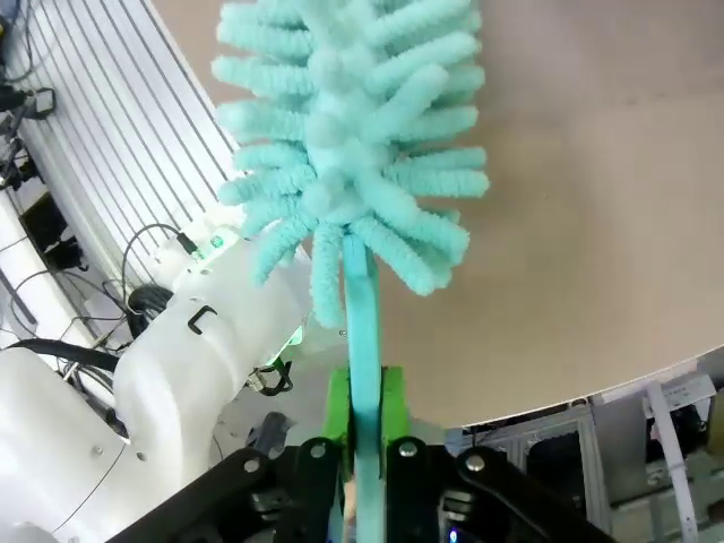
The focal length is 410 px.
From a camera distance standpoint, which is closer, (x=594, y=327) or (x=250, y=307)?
(x=594, y=327)

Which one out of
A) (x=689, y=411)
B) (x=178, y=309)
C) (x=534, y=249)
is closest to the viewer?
(x=534, y=249)

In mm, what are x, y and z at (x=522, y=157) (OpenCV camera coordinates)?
(104, -78, 243)

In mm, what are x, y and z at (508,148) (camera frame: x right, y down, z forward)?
(95, -84, 243)

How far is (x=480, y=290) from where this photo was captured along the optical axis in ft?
0.98

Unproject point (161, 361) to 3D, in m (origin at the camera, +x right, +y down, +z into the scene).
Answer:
(-0.172, 0.071, 0.319)

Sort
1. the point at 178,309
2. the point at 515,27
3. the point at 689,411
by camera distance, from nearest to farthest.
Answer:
the point at 515,27, the point at 178,309, the point at 689,411

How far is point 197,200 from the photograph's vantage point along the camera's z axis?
503 millimetres

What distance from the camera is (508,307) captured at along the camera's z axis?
30.1 cm

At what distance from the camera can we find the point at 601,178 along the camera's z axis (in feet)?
0.76

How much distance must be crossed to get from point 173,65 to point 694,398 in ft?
5.64

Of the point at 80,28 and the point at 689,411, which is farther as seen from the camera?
the point at 689,411

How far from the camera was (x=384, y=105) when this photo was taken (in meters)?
0.09

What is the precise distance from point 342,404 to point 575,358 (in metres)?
0.26

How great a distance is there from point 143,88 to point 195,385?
387mm

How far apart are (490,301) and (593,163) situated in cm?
12.9

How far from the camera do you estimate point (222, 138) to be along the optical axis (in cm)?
45.0

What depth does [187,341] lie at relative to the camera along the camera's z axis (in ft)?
1.15

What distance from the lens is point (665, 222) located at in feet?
0.75

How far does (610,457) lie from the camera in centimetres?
133.2

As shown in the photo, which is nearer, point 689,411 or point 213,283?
point 213,283

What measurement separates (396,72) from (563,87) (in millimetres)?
185

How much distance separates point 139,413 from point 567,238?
14.14 inches
